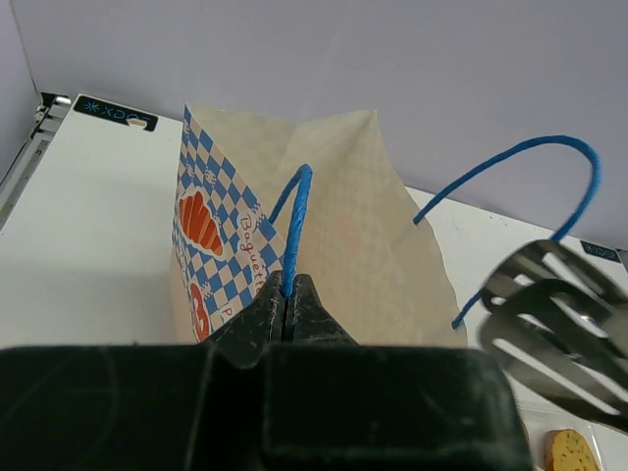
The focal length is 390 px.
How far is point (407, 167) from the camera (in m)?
0.68
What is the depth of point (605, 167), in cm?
65.7
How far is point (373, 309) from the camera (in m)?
0.30
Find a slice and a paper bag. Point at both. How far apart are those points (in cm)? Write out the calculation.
Slice: at (567, 451), depth ≈ 50.4 cm
Paper bag: at (374, 264), depth ≈ 30.1 cm
Offset in the image plane ≈ 39.2 cm
Depth offset = 50.4 − 30.1 = 20.3 cm
Straight-line distance = √(offset in the image plane² + depth offset²) = √(39.2² + 20.3²) = 44.1 cm
